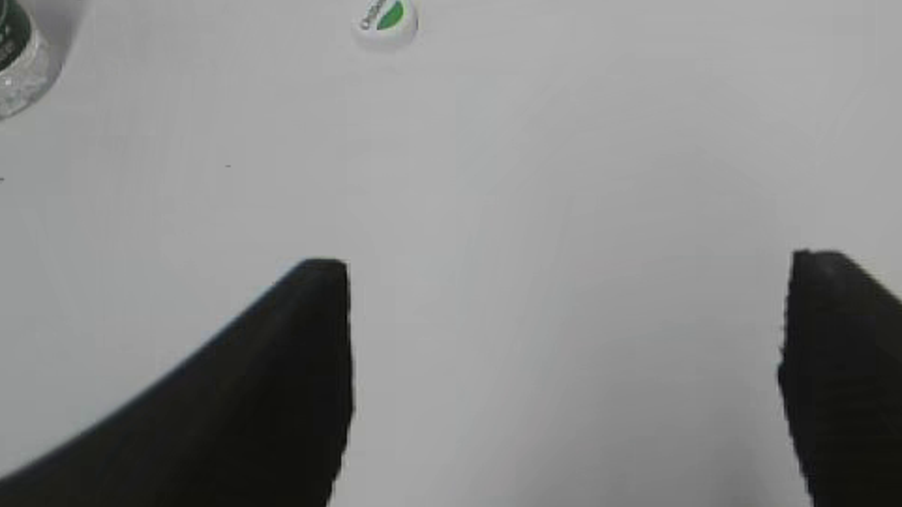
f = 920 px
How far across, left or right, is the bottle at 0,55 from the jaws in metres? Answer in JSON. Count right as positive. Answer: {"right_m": -0.248}
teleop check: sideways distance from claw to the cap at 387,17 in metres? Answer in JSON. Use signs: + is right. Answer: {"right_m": -0.085}
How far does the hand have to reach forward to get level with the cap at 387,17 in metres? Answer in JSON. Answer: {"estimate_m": 0.344}
